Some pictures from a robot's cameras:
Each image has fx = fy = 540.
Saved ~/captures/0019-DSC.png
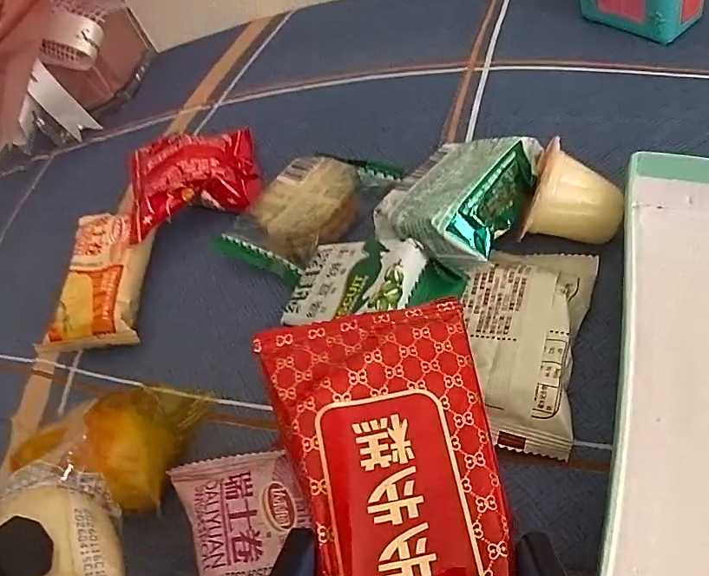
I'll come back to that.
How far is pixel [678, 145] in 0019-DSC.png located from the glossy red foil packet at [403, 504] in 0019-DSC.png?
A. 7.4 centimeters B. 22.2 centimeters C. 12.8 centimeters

B.

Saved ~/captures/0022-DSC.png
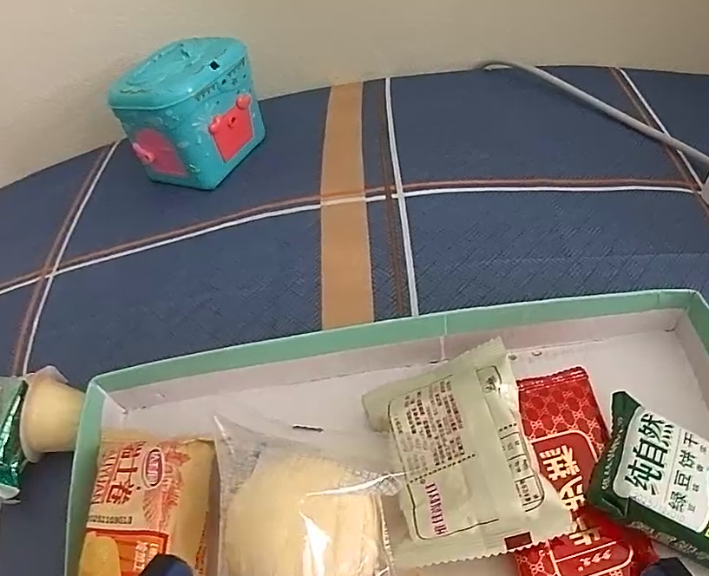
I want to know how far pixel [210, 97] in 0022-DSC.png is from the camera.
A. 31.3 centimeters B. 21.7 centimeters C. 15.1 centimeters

A.

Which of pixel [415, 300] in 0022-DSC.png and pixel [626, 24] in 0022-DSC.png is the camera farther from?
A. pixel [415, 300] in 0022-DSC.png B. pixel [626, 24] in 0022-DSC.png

B.

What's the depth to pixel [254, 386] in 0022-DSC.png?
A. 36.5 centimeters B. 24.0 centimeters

B.

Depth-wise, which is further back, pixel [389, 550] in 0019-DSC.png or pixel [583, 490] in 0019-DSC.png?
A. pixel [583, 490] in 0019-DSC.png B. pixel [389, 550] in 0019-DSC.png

A.

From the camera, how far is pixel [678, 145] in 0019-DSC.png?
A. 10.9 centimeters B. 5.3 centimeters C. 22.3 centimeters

C.

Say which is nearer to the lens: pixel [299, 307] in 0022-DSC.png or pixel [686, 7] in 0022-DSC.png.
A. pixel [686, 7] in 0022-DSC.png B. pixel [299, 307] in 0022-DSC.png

B.

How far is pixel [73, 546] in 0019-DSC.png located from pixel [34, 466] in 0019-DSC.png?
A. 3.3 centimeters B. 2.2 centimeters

A.

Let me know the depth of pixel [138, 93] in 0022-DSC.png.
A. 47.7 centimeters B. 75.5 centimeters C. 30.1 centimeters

C.

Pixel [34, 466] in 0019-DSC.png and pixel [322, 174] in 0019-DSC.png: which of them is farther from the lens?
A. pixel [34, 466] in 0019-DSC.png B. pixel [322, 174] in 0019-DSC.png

B.

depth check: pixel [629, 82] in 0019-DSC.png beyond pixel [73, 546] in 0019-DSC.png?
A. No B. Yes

B.

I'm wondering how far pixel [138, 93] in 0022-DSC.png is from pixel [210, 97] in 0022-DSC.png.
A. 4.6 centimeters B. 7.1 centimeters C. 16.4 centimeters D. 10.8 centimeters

A.

